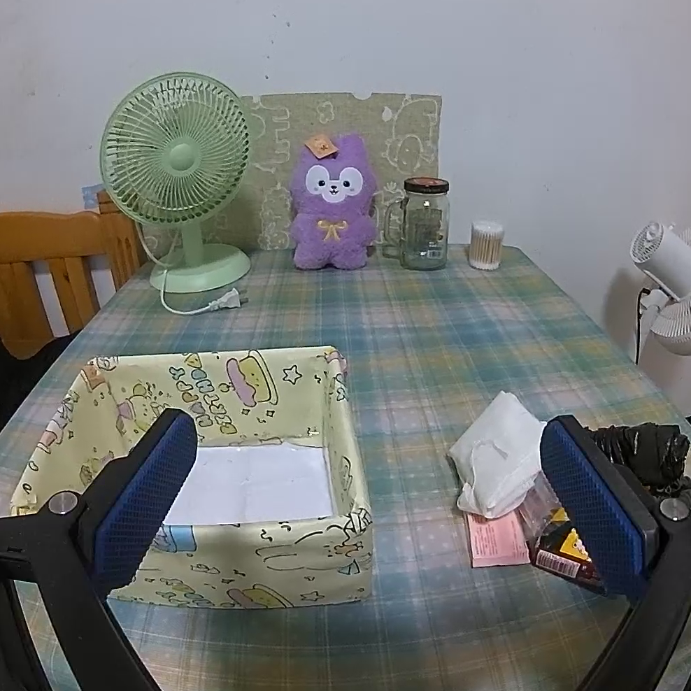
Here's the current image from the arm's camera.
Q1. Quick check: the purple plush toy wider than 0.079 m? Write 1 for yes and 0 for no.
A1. 1

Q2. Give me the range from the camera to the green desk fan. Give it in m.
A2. Approx. 0.490 m

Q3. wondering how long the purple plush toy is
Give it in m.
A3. Approx. 0.182 m

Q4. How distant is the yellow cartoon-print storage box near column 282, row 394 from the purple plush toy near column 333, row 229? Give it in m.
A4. Approx. 0.394 m

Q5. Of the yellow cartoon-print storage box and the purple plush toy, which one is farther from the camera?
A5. The purple plush toy

